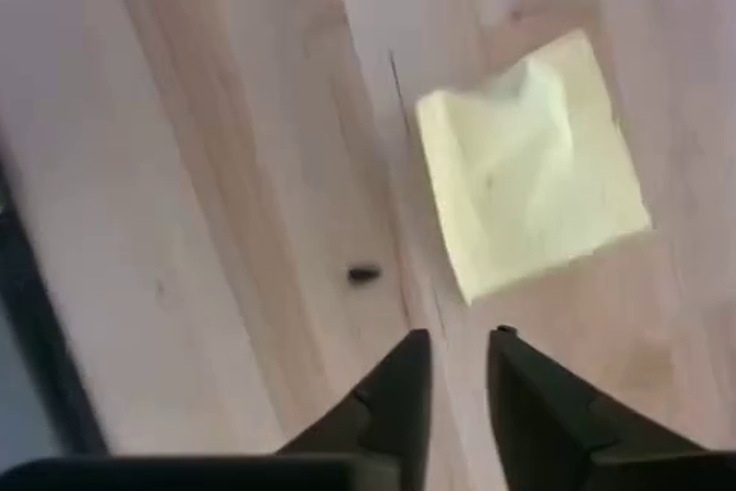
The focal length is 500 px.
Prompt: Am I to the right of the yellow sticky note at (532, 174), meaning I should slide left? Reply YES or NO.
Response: NO

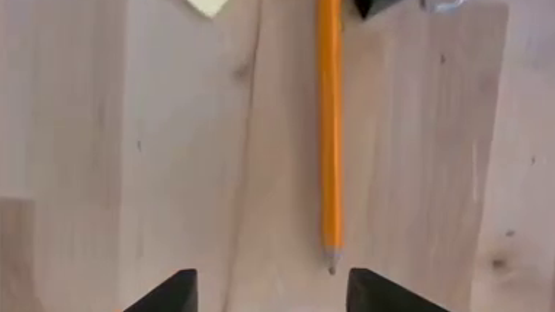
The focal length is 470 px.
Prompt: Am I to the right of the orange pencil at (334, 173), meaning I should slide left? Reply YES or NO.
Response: NO

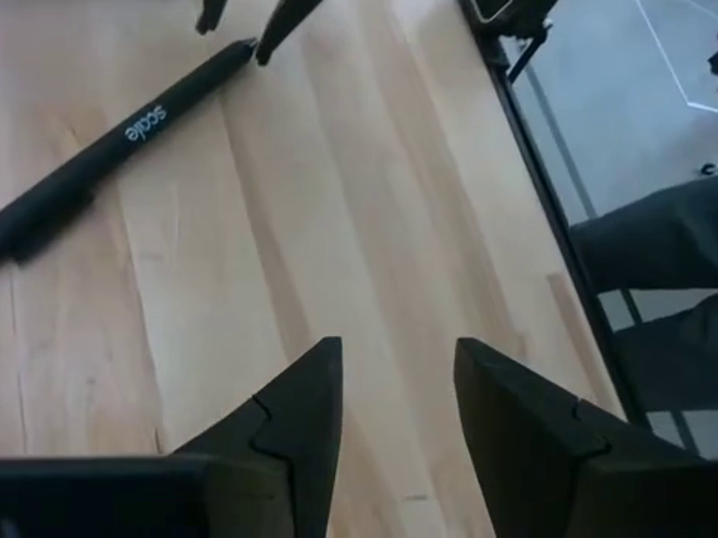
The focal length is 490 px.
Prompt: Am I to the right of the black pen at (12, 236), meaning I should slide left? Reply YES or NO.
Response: YES

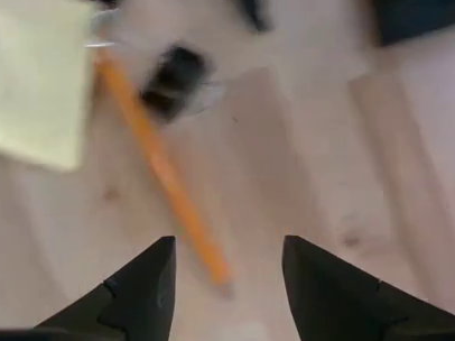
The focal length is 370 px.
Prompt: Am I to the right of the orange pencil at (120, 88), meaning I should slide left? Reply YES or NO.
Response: YES

